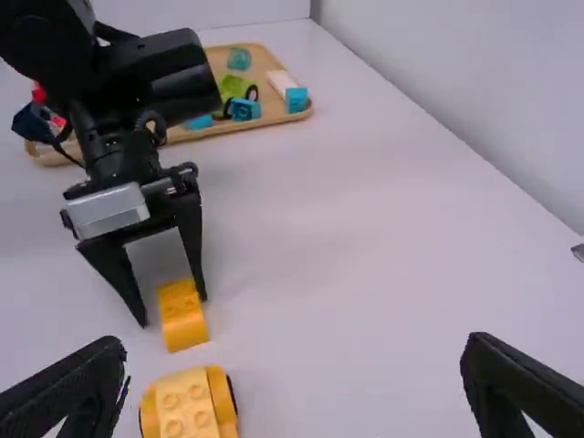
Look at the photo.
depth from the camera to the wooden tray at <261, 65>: 63 cm
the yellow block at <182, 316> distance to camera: 27 cm
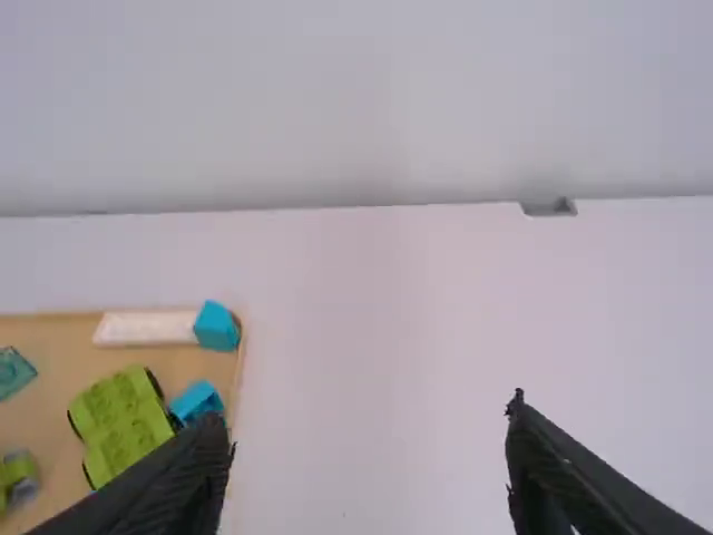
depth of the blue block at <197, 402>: 32 cm
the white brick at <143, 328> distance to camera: 39 cm
